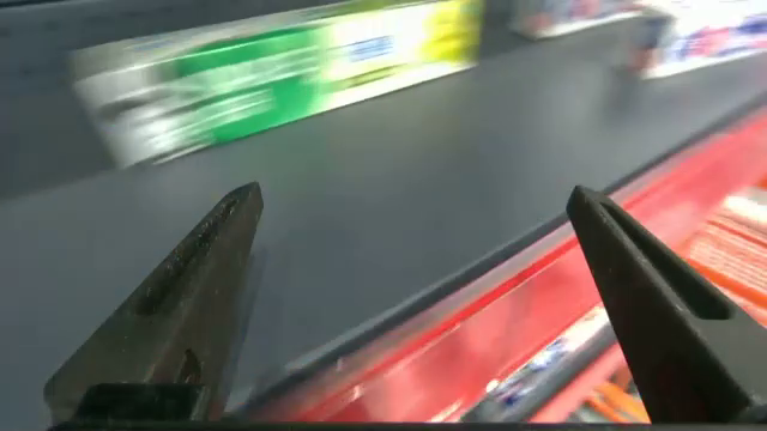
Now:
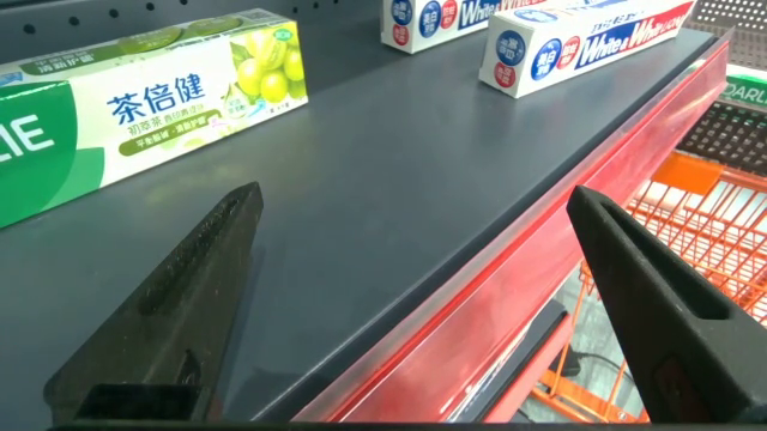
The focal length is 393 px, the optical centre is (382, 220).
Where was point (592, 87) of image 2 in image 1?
[731, 75]
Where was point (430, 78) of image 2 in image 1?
[570, 58]
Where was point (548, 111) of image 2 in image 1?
[685, 91]
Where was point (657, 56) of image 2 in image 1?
out of view
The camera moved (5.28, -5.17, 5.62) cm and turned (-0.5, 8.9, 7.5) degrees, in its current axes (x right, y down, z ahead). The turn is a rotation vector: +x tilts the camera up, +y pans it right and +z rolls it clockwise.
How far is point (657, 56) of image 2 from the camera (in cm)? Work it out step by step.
Same point in image 1: out of view, so can't triangulate
Depth by eye ≈ 33.7 cm
